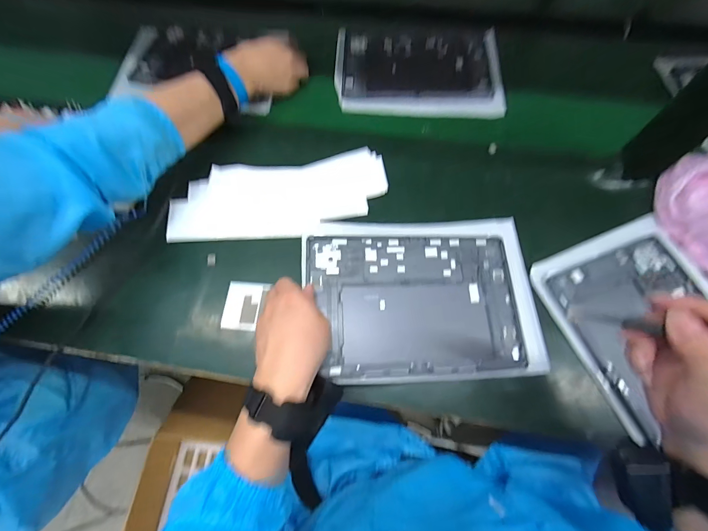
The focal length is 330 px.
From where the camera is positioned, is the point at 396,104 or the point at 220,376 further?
the point at 396,104

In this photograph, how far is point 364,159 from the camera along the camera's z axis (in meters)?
0.504

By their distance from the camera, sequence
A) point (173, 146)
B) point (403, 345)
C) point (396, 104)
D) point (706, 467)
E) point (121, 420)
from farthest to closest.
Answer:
point (121, 420), point (396, 104), point (173, 146), point (403, 345), point (706, 467)

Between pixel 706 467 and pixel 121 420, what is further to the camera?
pixel 121 420

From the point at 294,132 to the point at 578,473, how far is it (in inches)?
25.39

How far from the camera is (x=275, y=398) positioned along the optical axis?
0.281 m

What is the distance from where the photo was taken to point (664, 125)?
0.420 meters

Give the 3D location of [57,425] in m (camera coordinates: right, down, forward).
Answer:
(-0.466, 0.251, 0.521)

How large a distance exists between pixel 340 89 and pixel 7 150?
0.446 m

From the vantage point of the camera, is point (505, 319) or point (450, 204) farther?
point (450, 204)

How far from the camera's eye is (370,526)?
249 millimetres

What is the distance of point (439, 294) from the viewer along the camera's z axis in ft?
1.342

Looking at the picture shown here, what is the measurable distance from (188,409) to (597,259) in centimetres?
90.8

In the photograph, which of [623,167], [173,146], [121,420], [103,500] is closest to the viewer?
[173,146]

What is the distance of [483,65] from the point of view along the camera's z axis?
0.585m

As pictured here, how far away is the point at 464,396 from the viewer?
1.313 feet

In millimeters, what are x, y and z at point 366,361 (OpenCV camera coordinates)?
(14, 108, 371)

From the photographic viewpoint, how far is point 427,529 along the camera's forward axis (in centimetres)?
24.0

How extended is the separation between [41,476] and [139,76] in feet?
2.244

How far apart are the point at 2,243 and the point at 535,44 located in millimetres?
1512

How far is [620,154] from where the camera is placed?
0.476m

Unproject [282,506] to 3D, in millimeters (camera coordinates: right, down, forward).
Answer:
(-62, 207, 285)

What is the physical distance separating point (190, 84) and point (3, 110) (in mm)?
362
